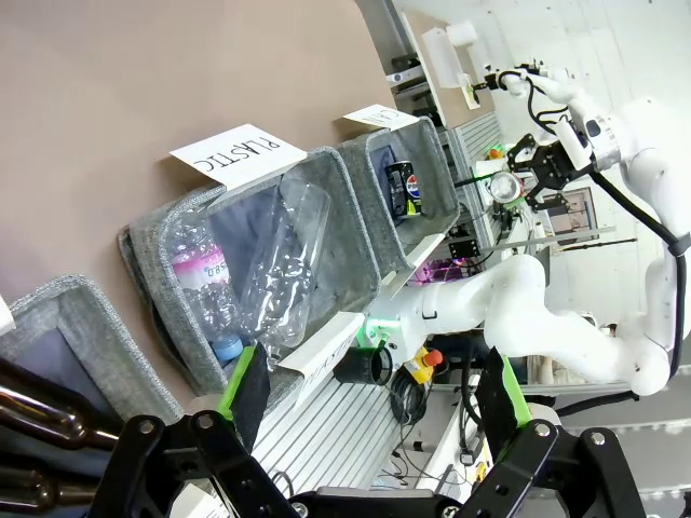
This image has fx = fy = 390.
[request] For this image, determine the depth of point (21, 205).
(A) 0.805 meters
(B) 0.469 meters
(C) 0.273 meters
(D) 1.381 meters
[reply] (C) 0.273 meters
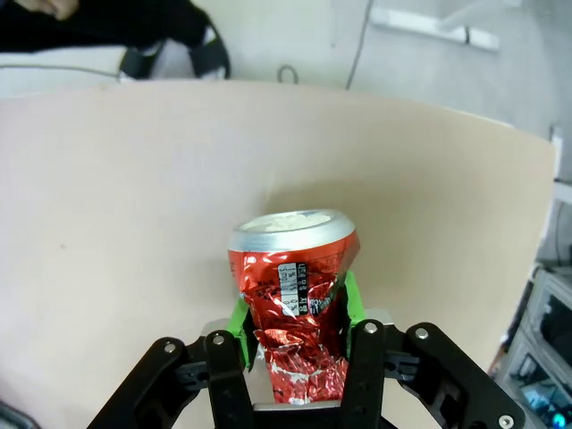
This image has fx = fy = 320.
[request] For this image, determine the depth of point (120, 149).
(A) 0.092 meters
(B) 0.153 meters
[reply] (B) 0.153 meters
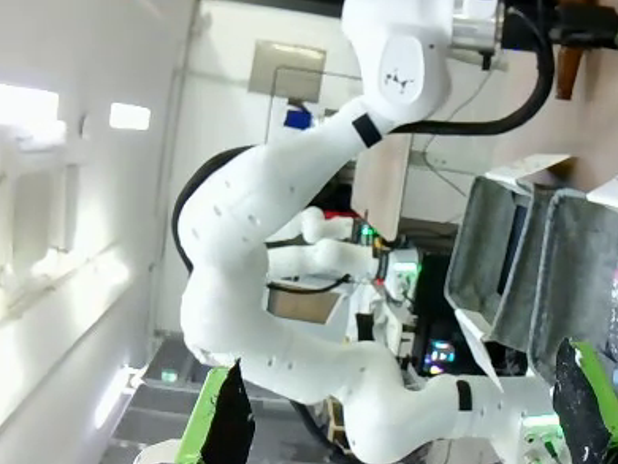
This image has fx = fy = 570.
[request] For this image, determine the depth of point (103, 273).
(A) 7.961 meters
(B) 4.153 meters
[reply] (B) 4.153 meters
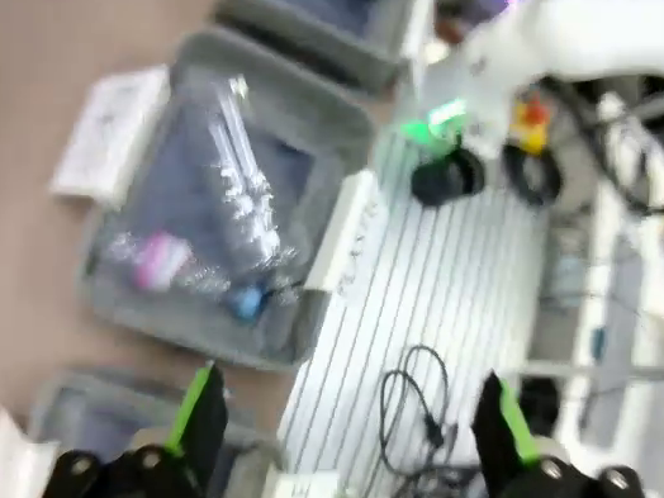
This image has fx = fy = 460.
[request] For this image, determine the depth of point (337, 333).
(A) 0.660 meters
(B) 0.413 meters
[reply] (A) 0.660 meters
